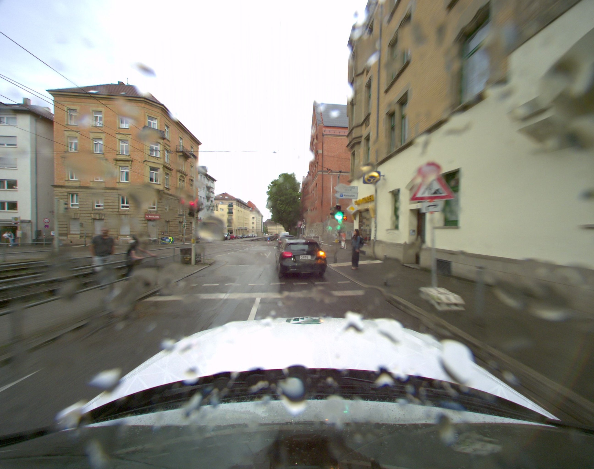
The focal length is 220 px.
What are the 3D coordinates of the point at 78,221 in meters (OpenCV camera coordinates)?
(-30.11, -1.62, 30.00)

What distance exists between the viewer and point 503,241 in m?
5.25

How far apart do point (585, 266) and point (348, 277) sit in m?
5.27

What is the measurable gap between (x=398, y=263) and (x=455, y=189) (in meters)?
3.81

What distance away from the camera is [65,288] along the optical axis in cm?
676

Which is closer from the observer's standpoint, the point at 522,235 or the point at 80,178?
the point at 522,235

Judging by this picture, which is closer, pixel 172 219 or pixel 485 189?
pixel 485 189

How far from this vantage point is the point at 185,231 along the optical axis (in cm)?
4028

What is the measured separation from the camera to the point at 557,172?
422 centimetres

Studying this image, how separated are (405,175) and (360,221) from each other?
609 centimetres

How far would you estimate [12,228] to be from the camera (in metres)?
29.4

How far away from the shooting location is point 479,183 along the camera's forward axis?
5877 millimetres

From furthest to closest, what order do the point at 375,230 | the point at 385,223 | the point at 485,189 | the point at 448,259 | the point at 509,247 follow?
the point at 375,230 > the point at 385,223 > the point at 448,259 > the point at 485,189 > the point at 509,247

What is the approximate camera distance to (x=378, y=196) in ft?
39.8

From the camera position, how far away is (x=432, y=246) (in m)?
7.71

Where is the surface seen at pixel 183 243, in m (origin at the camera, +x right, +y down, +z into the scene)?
(-18.28, 1.56, 34.42)

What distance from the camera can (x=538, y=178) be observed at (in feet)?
14.9

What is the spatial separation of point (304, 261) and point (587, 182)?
6387 mm

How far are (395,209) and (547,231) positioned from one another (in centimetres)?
667

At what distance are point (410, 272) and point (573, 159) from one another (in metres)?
4.83

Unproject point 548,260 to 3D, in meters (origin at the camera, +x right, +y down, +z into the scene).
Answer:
(4.85, 0.52, 4.36)

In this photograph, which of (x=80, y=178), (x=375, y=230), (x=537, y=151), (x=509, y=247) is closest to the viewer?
(x=537, y=151)

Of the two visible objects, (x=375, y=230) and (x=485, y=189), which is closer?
(x=485, y=189)
